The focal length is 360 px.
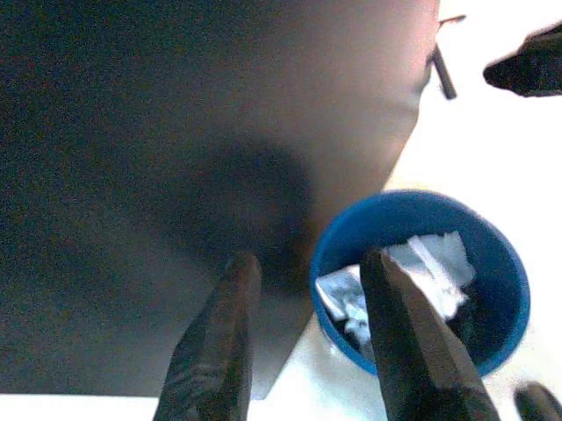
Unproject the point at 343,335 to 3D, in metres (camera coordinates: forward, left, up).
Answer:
(0.539, -0.088, -0.192)

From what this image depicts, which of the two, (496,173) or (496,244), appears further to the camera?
(496,173)

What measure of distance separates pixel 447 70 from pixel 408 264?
61.6 centimetres

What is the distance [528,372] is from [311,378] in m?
0.377

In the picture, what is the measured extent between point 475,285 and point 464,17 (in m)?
0.869

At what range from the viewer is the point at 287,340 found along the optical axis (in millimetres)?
634

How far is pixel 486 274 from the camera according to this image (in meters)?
0.550

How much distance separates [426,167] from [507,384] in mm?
463

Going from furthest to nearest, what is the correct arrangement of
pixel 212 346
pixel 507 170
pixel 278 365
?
pixel 507 170
pixel 278 365
pixel 212 346

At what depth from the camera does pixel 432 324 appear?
71mm

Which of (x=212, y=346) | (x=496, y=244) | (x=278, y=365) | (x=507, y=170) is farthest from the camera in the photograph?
(x=507, y=170)

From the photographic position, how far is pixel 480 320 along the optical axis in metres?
0.557

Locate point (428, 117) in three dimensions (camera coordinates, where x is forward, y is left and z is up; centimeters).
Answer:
(90.0, -36.0, 23.0)

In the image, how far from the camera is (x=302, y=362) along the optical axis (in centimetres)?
68.0

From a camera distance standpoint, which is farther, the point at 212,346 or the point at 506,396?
the point at 506,396

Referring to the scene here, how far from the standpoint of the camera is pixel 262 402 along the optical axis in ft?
2.152

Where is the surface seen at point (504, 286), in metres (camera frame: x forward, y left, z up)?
(0.510, -0.315, -0.112)

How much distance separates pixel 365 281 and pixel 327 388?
63.4 cm

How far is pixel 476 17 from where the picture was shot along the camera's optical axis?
103.9cm

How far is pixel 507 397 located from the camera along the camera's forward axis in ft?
1.977

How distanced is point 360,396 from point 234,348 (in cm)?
66.3

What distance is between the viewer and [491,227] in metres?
0.520

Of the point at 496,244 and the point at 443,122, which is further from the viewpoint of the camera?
the point at 443,122
